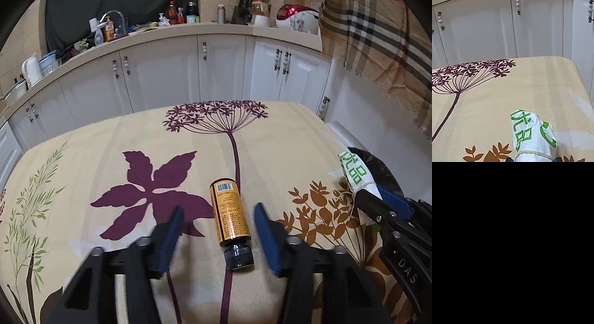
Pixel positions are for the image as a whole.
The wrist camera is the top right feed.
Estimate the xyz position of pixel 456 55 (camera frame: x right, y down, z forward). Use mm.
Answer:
(-349, -170, 1085)

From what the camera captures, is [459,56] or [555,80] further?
[459,56]

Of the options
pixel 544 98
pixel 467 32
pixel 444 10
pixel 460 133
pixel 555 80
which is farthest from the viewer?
pixel 467 32

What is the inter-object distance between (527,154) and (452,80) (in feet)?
0.74

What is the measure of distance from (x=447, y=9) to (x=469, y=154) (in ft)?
3.18

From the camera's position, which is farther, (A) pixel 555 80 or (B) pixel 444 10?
(B) pixel 444 10

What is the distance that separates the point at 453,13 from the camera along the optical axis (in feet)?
3.10

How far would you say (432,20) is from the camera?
3.110ft

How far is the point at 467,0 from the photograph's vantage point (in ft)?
3.02

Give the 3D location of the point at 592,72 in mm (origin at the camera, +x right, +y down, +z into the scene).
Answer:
(398, -53, 857)

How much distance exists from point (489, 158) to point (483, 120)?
0.05 meters

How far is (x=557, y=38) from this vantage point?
1081 millimetres

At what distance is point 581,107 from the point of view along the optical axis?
0.636 ft

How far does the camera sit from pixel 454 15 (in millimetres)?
955

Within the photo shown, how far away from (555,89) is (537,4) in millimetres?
867

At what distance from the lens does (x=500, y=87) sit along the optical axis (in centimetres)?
25.5

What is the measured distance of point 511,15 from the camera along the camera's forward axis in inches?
39.01

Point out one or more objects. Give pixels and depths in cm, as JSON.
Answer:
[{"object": "table", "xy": [480, 111], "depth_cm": 21.7}]
